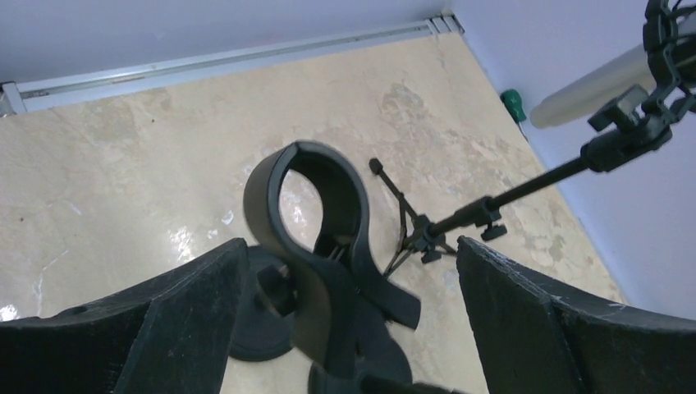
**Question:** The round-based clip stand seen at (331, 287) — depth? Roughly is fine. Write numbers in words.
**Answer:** six inches

